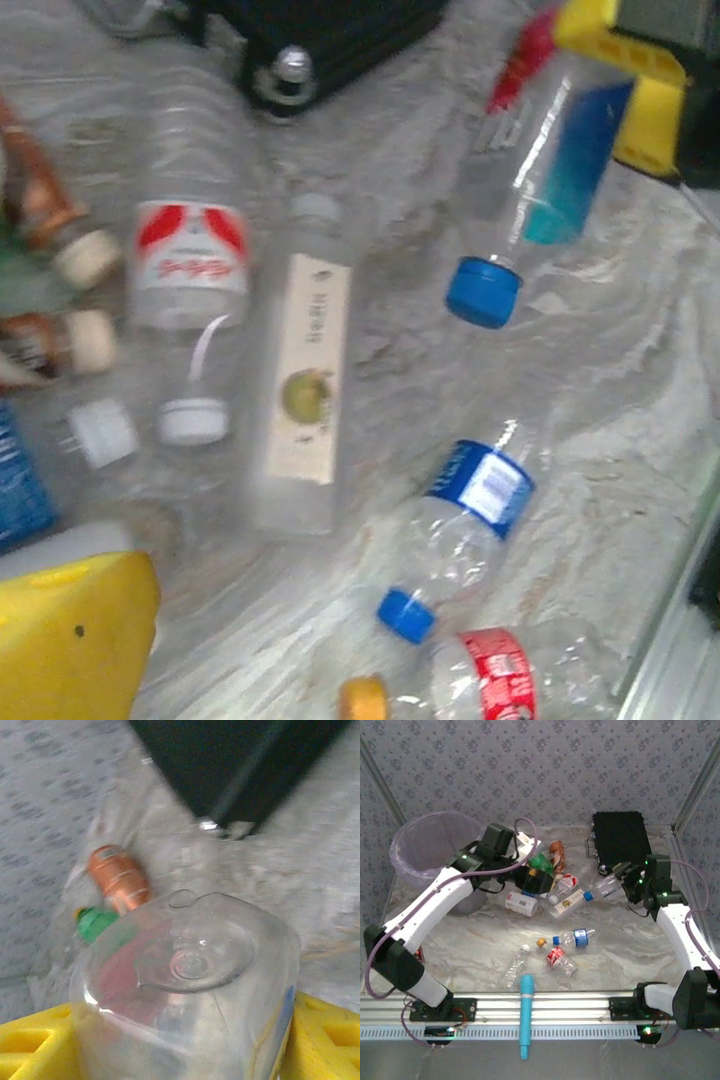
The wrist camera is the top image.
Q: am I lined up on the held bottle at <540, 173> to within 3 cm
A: no
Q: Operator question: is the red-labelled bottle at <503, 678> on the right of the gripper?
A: yes
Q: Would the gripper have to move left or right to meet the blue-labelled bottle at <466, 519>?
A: right
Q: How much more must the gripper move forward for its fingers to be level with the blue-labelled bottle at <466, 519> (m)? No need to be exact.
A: 0.19 m
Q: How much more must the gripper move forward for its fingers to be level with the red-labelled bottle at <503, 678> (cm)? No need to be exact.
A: 13 cm
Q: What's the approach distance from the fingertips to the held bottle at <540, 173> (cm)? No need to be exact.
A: 20 cm
